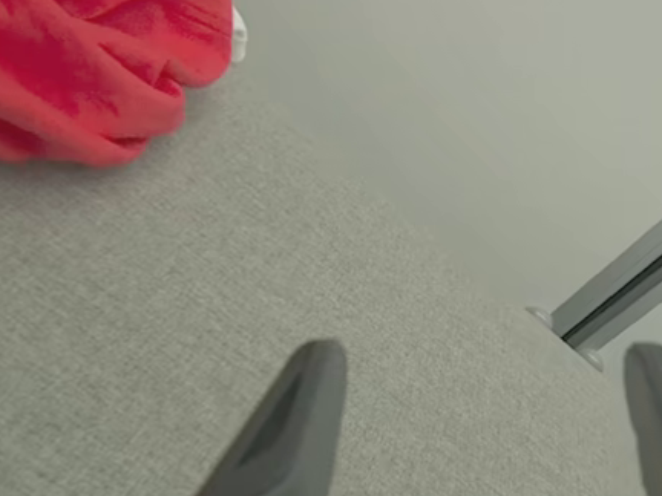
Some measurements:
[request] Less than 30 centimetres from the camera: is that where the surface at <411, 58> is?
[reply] No.
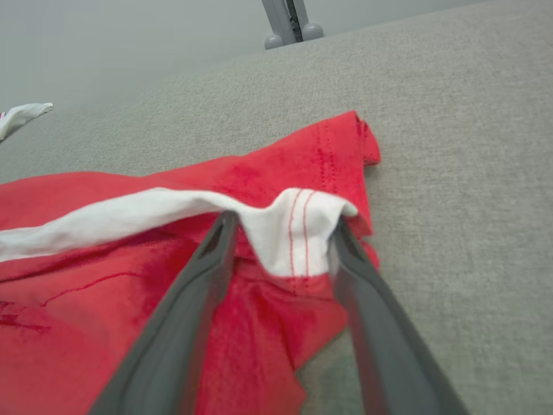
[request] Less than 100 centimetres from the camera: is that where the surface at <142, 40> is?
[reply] Yes.
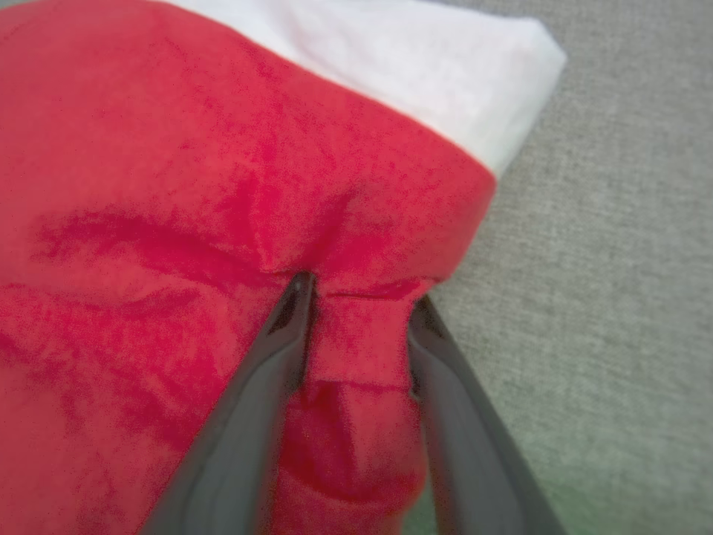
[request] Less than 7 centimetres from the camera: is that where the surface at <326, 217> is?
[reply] No.
